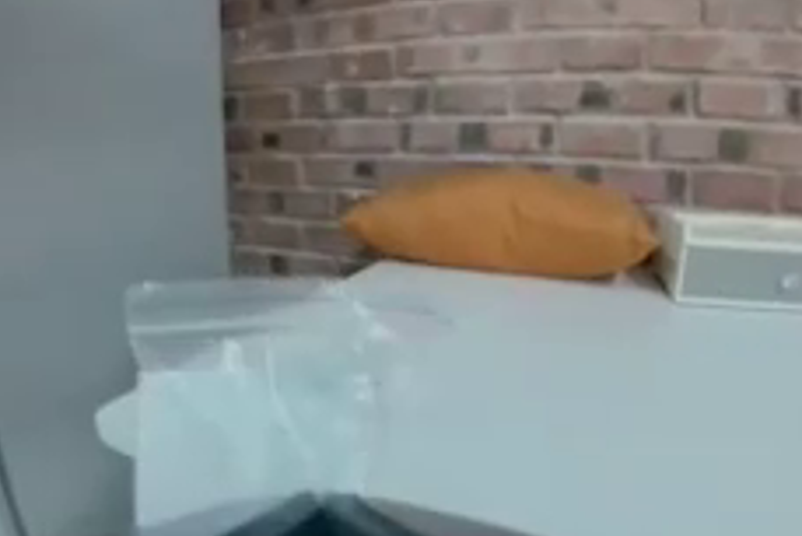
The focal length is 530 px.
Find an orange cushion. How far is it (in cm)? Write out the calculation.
Position in the image: (516, 222)
Opposite edges: (360, 205), (653, 235)
Size in pixels = √((653 - 360)² + (235 - 205)²) = 295 px
True size ≈ 35.8 cm
Distance = focal length · true size / size in pixels = 530 · 35.8 / 295 = 64.3 cm
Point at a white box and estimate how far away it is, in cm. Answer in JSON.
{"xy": [719, 260], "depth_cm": 50.1}
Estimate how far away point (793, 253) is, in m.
0.468
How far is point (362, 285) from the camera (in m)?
0.632
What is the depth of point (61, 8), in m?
0.597
